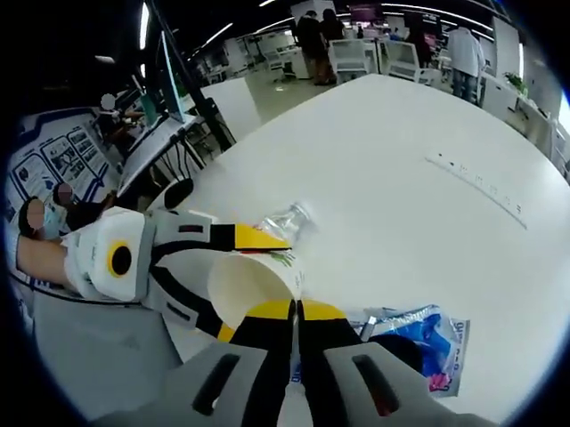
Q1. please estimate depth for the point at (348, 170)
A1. 32.9 cm

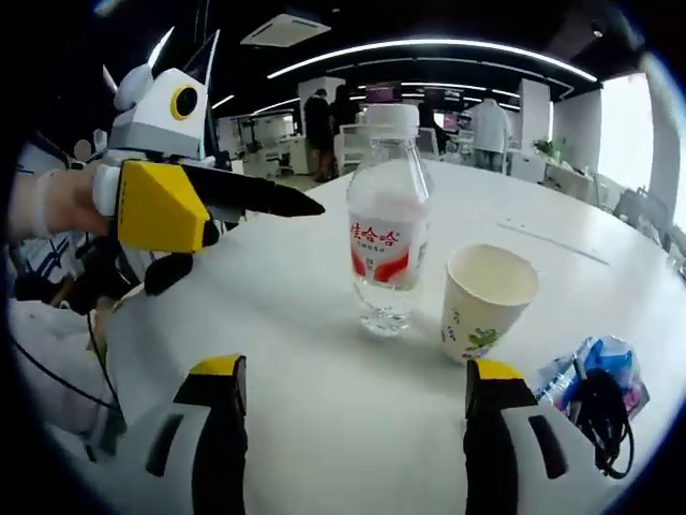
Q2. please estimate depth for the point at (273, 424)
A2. 12.5 cm

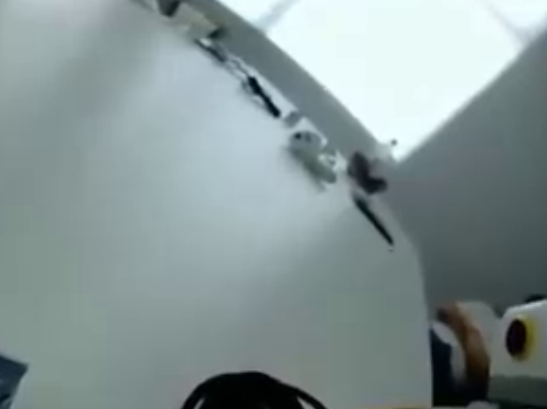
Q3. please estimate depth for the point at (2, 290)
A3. 11.4 cm

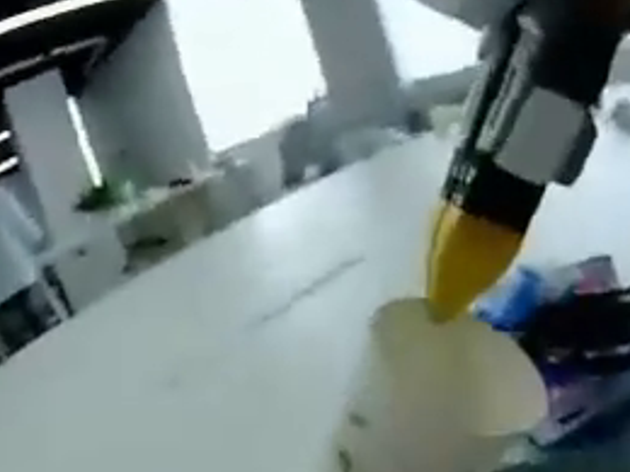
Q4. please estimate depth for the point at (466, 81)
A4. 273.7 cm

